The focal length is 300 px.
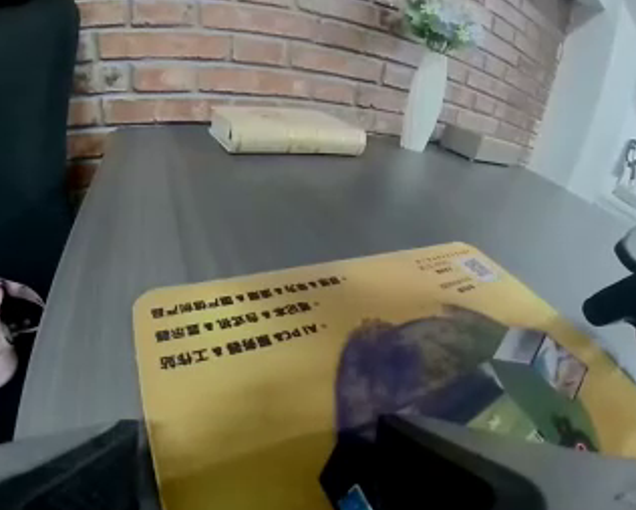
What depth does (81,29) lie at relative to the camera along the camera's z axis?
0.358 metres

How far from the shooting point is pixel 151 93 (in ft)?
1.567

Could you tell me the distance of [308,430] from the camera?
109 mm

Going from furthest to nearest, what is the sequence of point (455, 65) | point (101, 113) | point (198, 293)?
point (455, 65), point (101, 113), point (198, 293)

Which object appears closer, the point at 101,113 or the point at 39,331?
the point at 39,331

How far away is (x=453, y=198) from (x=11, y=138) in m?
0.649

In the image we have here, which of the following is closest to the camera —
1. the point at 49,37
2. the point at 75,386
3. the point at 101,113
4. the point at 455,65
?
the point at 75,386

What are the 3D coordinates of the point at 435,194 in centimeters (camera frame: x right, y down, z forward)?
(16.2, -8.3, 41.5)

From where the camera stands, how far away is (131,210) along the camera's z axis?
0.747 ft

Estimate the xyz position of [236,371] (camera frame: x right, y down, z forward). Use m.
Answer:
(-0.035, 0.052, 0.124)

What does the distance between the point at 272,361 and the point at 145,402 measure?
0.192 ft

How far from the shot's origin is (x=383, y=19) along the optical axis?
608 mm

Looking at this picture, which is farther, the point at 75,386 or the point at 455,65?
the point at 455,65

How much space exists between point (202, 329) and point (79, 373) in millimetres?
62

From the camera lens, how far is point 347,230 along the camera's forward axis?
265 millimetres

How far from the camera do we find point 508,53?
819mm

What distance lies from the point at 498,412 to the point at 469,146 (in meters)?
0.769

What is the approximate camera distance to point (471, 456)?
0.053 meters

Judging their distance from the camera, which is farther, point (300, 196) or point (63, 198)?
point (63, 198)

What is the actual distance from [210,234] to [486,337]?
7.88 inches

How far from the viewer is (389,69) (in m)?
0.682

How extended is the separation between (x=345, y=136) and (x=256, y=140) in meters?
0.149

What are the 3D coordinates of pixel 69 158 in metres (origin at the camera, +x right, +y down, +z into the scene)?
(-0.465, -0.197, 0.452)
